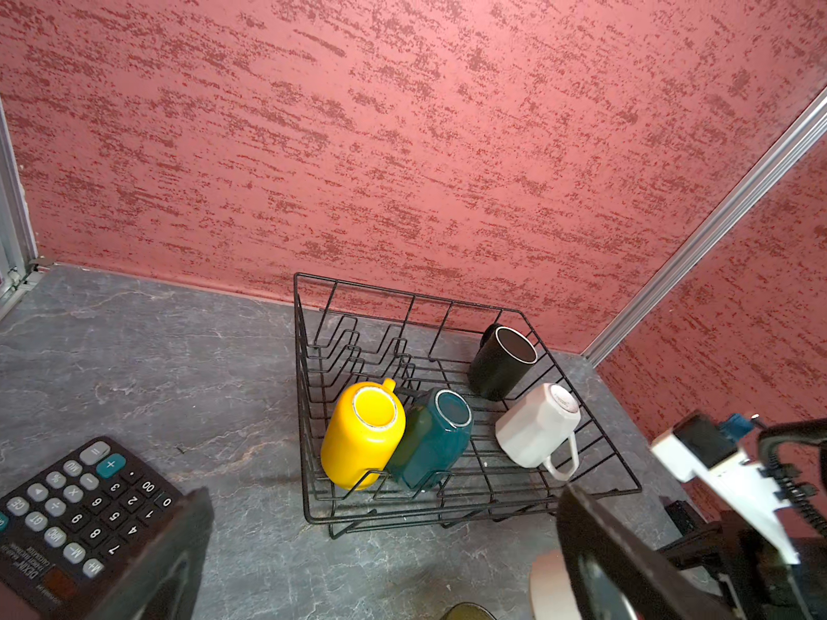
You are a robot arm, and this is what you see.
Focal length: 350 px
What's the image-vertical offset of the calculator at pixel (x=13, y=562) from the gripper's line in the wrist camera?
Options: 20.0 cm down | 20.0 cm up
Answer: 20.0 cm down
lateral offset of the yellow mug at pixel (x=365, y=431) from the gripper fingers (centimeters)?
Answer: 1.6 cm to the left
Looking at the gripper, is the calculator at pixel (x=13, y=562) off to its left or its right?
Options: left | right
Answer: left
